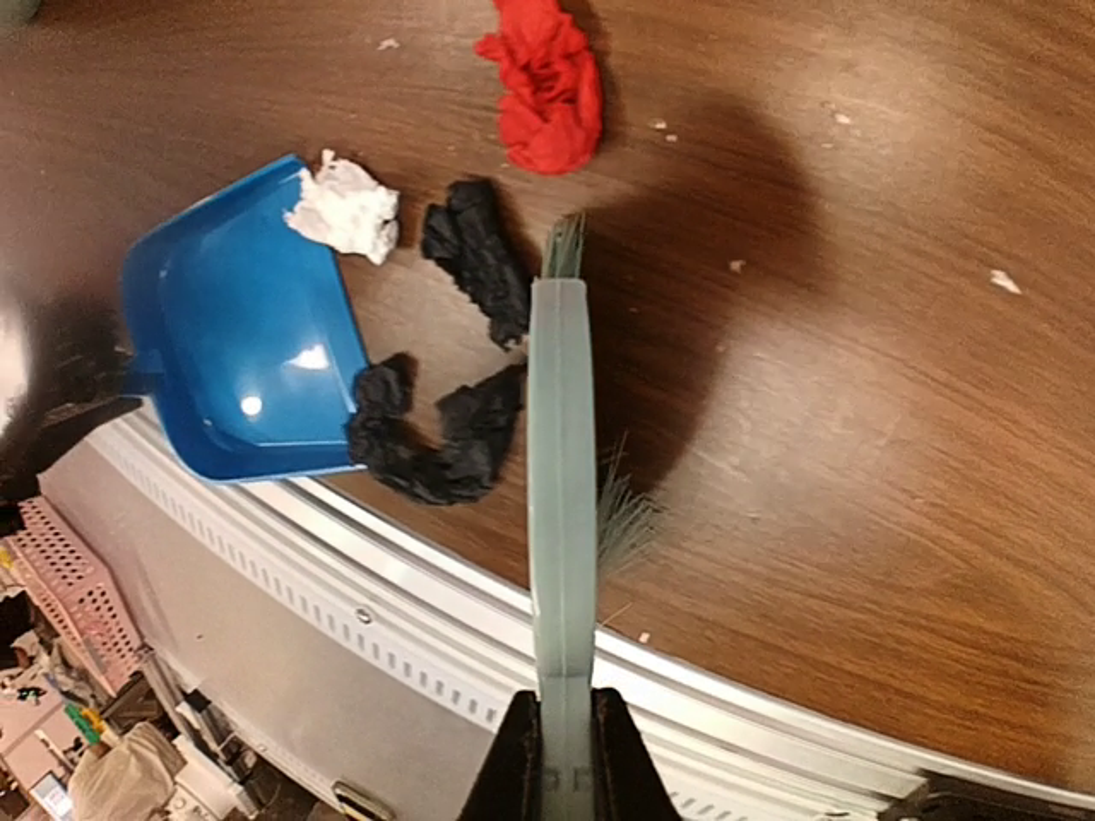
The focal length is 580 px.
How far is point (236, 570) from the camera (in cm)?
34.6
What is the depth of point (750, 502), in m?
0.180
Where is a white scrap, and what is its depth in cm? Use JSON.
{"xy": [344, 212], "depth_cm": 18.5}
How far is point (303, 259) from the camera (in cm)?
20.6
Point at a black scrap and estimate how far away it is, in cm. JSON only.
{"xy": [466, 240], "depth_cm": 17.2}
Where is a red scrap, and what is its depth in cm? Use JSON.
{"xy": [550, 124], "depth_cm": 13.3}
